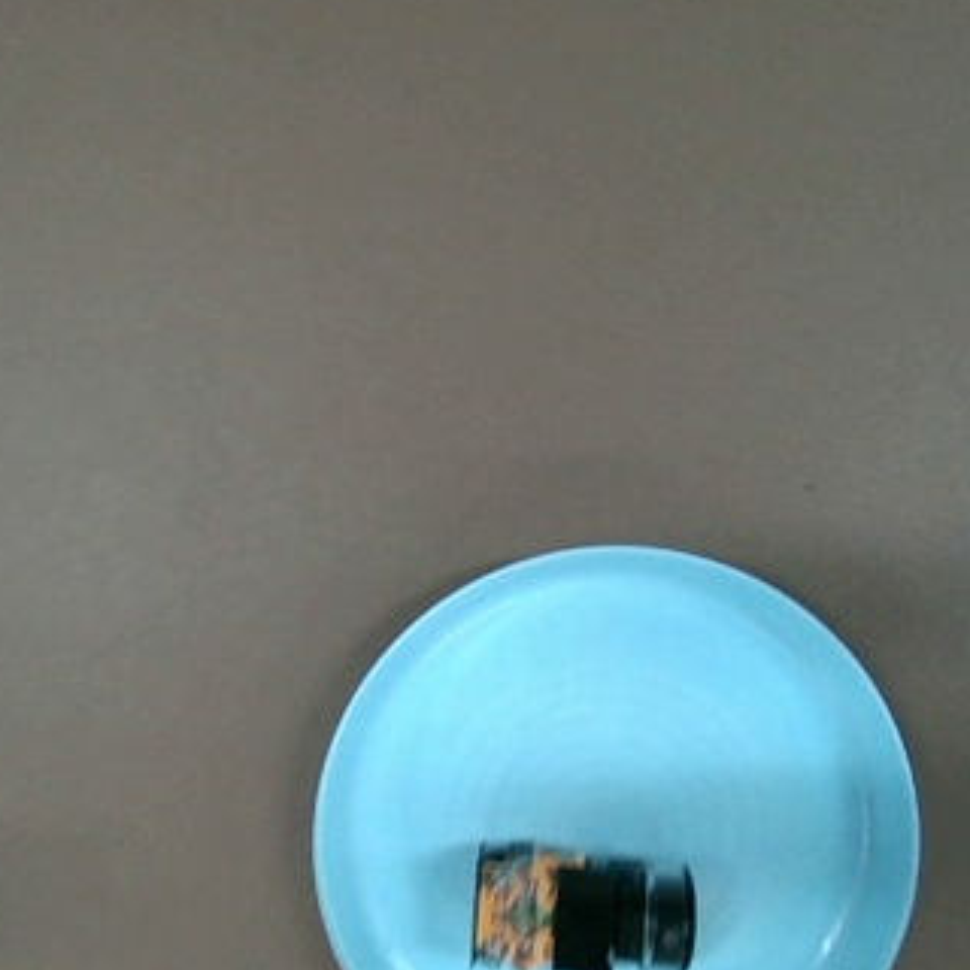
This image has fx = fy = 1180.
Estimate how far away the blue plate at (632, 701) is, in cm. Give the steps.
Physical size ≈ 18.7 cm
Opposite edges: (329, 927), (902, 748)
Size in the image = √((902 − 329)² + (927 − 748)²) = 600 px
Depth = focal length × physical size / size in the image = 1180 × 18.7 / 600 = 36.8 cm
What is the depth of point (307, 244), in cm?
37.7
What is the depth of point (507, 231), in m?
0.373
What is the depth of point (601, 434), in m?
0.375
